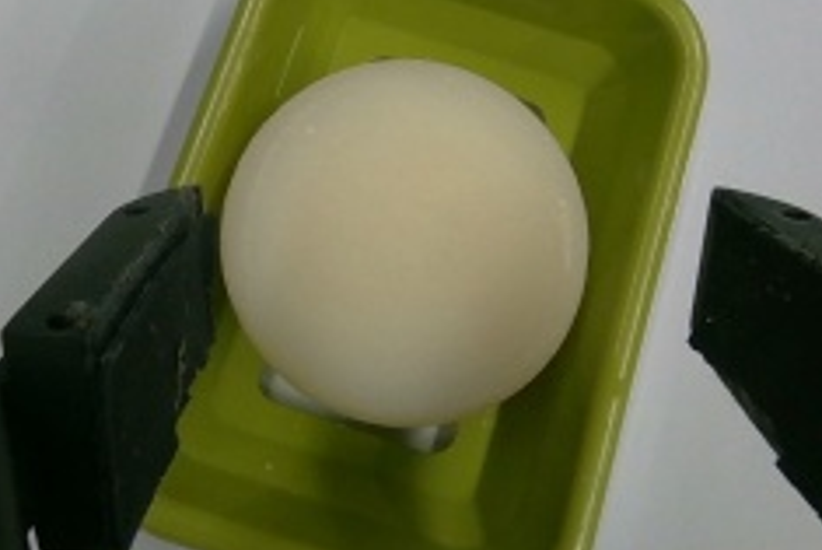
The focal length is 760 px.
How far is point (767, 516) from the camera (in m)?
0.163
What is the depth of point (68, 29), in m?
0.183
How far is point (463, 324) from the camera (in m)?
0.127
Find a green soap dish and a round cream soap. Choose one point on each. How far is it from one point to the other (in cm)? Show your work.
Green soap dish: pixel (397, 527), depth: about 14.9 cm
Round cream soap: pixel (407, 232), depth: about 12.7 cm
Gap in the image plane: about 6.0 cm
Depth gap = 14.9 - 12.7 = 2.2 cm
Straight-line distance = sqrt(gap in the image plane^2 + depth gap^2) = sqrt(6.0^2 + 2.2^2) = 6.4 cm
